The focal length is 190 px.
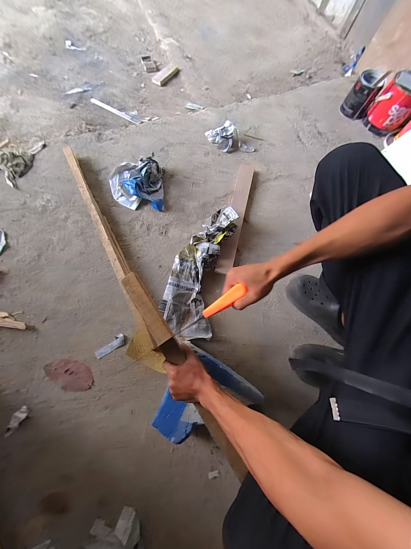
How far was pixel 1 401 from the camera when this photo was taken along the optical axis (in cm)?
52.3

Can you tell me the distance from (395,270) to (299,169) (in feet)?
2.09

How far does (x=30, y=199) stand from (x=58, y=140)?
287mm

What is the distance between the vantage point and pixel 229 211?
2.145 feet

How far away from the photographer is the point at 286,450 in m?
0.25

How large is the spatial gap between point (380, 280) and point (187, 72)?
4.203 ft

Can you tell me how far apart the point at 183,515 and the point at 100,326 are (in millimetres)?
517

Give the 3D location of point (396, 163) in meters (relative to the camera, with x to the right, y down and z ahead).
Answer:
(0.823, -0.477, 0.831)

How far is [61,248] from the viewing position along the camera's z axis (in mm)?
653

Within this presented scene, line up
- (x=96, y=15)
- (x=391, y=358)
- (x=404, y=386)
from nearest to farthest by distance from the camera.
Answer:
(x=404, y=386) → (x=391, y=358) → (x=96, y=15)

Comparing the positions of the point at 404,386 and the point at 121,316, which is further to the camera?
the point at 121,316

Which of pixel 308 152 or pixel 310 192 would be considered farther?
pixel 308 152

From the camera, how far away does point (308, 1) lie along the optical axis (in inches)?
54.77

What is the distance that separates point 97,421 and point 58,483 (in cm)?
15.3

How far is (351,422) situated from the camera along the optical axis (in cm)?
30.2

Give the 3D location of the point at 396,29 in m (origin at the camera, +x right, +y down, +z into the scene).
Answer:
(0.872, -1.116, 0.877)

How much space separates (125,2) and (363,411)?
79.97 inches

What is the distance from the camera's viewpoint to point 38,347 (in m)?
0.57

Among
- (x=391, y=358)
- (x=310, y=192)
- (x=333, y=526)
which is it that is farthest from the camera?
(x=310, y=192)

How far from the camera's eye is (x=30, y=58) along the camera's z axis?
36.94 inches

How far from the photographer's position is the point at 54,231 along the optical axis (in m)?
0.67

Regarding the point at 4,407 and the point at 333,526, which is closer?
the point at 333,526

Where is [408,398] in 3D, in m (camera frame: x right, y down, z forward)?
(0.290, 0.177, 0.275)
